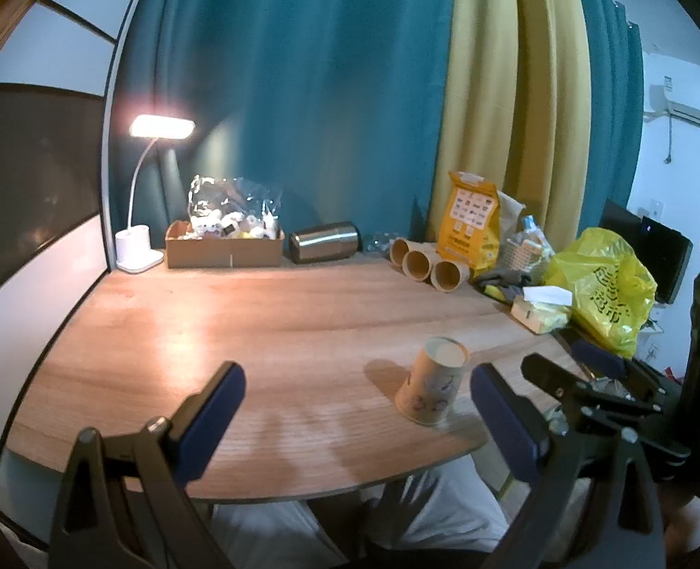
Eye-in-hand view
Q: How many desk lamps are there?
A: Just one
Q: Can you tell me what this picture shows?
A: A wooden table with a lit lamp, a box of small items, paper cups and yellow bags stands in front of teal and yellow curtains, with dark gripper arms in the foreground.
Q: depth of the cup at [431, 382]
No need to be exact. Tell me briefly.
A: Estimated at 27 centimeters.
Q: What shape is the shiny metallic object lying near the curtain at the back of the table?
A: Cylindrical
